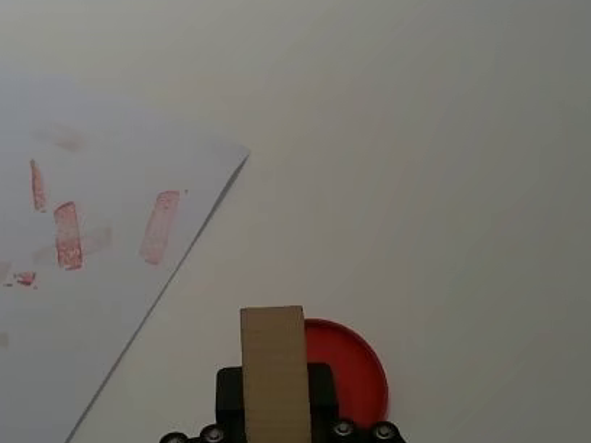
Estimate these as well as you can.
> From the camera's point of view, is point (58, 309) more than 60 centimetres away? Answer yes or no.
no
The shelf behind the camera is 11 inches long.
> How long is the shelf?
11 inches
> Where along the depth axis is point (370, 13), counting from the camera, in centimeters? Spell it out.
thirty-five centimetres
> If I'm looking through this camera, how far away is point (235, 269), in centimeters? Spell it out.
twenty-eight centimetres
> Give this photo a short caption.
Brown block in gripper near red-marked paper
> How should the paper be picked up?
Lift it gently by an edge or corner so it doesn't crease and the red marks don't smudge.
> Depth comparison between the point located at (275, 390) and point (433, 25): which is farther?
point (433, 25)
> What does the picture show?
A gripper holds a brown rectangular block over a round red object on a pale surface, beside white paper with red marks.
